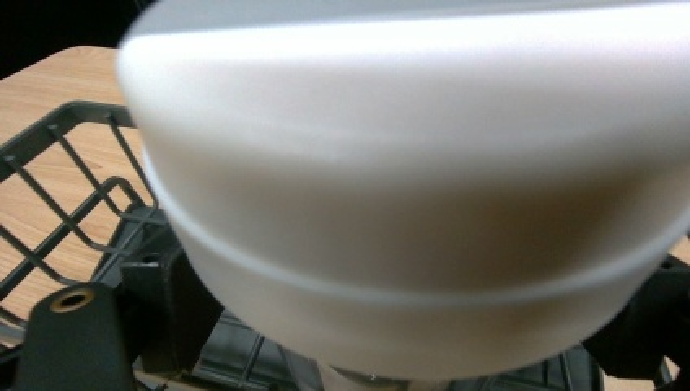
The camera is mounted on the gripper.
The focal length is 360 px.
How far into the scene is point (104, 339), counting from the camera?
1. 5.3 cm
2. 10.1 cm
1
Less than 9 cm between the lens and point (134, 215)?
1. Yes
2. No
2
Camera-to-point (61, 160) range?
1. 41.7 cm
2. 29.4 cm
2
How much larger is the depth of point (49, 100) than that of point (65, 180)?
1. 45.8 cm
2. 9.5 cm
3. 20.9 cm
2
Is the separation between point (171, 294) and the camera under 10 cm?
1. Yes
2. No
1
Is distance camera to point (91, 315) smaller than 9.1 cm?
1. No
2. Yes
2
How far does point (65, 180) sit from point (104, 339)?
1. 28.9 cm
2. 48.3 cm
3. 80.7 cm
1
